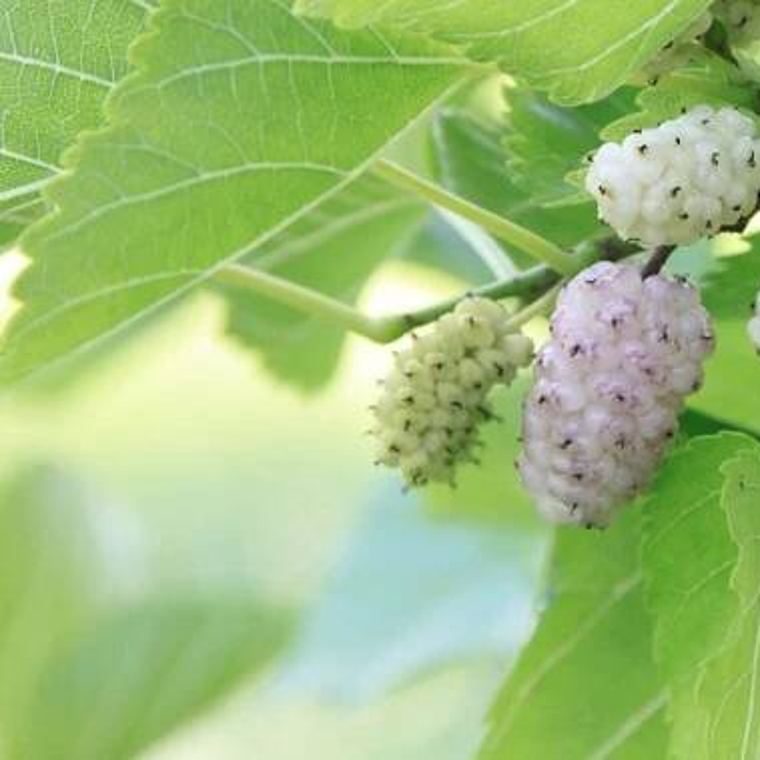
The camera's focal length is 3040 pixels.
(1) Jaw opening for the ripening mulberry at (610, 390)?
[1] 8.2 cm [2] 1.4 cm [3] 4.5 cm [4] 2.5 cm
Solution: [2] 1.4 cm
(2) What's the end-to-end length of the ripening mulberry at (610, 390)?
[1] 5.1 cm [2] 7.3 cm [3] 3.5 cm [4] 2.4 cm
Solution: [4] 2.4 cm
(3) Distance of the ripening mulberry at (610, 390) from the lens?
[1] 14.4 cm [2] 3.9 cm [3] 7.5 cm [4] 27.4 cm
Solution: [4] 27.4 cm
